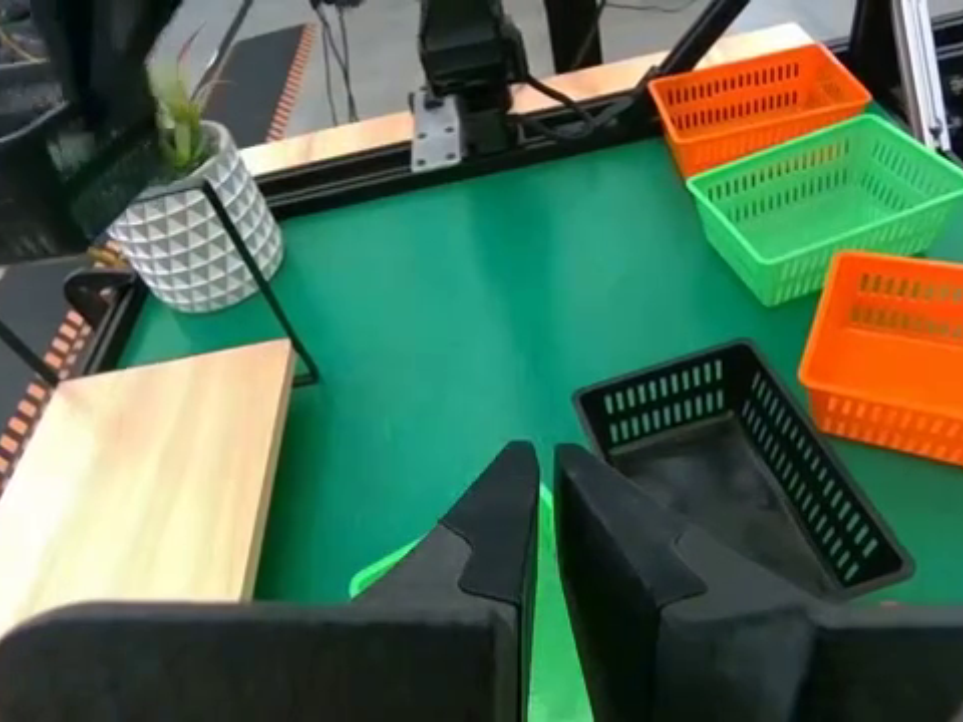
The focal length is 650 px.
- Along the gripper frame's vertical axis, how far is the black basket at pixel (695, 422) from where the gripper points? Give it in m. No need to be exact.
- 0.12m down.
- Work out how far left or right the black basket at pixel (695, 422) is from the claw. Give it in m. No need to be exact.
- 0.12m right.
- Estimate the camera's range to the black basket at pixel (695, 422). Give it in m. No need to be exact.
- 0.41m.
